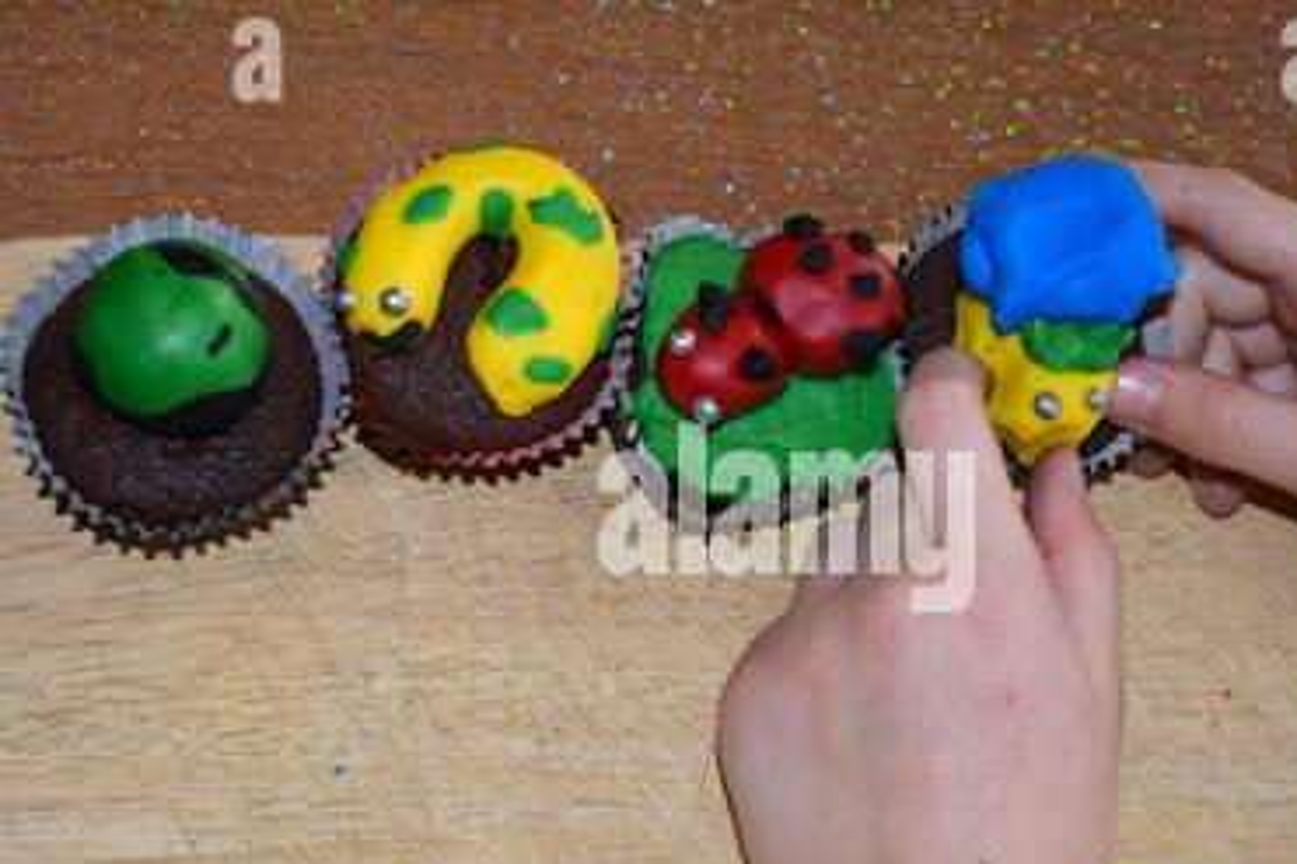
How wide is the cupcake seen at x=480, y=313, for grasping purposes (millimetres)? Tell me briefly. I'd estimate 67 mm.
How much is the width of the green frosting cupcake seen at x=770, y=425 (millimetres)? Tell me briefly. 57 mm
